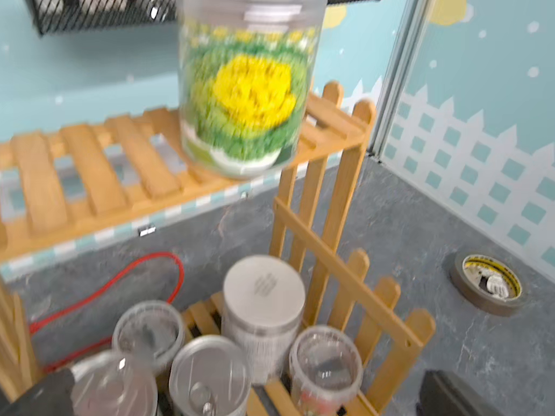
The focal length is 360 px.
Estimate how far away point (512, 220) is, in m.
0.66
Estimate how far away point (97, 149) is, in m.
0.24
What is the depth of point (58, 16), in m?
0.27
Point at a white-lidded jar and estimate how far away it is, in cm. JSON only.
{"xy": [325, 360], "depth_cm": 35.1}
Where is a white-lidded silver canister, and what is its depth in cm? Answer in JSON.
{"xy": [263, 288], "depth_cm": 36.1}
